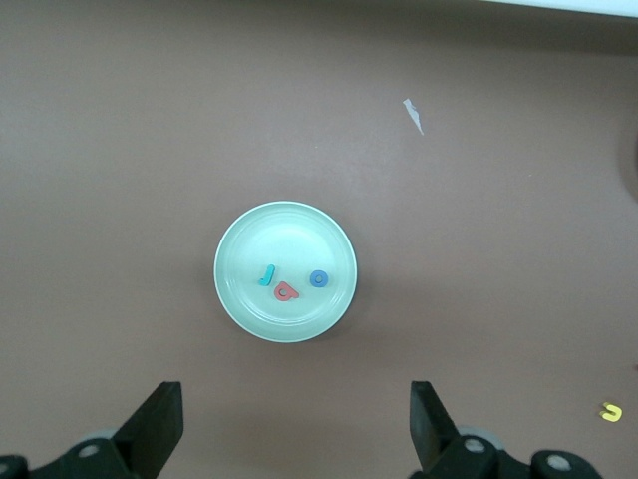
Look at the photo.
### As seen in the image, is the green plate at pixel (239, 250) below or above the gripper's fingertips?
above

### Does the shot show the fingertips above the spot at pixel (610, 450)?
yes

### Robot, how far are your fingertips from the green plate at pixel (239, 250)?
about 40.8 centimetres

